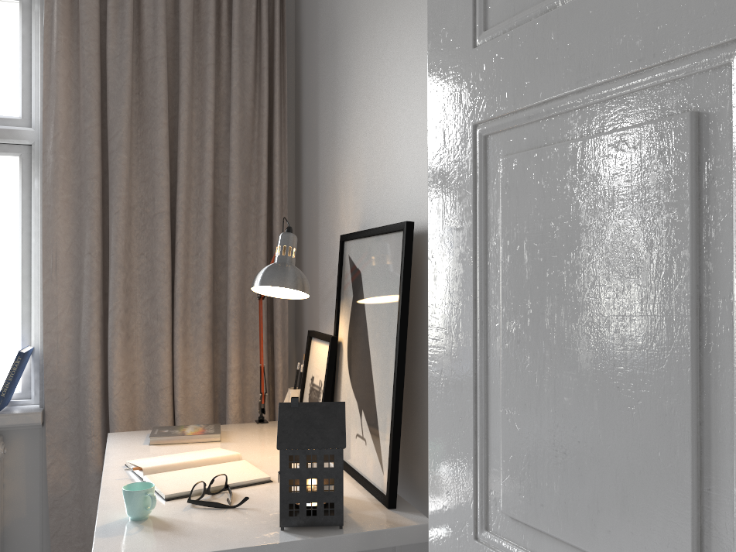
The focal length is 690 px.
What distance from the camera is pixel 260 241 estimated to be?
2517mm

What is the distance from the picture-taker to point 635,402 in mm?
745

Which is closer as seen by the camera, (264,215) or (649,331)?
(649,331)

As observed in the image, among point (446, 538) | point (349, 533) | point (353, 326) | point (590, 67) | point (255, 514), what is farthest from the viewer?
point (353, 326)

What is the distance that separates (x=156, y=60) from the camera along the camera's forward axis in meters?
2.40

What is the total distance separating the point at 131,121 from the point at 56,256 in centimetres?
53

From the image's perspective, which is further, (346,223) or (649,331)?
(346,223)

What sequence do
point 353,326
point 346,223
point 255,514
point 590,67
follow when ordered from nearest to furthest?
point 590,67 → point 255,514 → point 353,326 → point 346,223

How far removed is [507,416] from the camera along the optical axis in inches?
36.8

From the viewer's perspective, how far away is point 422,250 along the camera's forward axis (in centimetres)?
153

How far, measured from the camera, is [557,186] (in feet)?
2.79

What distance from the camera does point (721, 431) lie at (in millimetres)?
664

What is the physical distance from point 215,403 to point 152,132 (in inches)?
39.1

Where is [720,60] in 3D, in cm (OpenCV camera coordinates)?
(34, -21, 66)

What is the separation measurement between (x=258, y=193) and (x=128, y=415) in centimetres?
90

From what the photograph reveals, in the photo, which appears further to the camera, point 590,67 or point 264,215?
point 264,215

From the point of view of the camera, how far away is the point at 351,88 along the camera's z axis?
2.01m

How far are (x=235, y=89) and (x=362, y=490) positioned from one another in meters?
1.54

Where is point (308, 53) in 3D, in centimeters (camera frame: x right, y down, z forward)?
(-22, -81, 250)

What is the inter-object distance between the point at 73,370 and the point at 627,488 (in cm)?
205

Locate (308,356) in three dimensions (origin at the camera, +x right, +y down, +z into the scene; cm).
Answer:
(-18, 25, 210)

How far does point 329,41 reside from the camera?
2237mm

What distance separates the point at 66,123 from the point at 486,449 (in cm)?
196
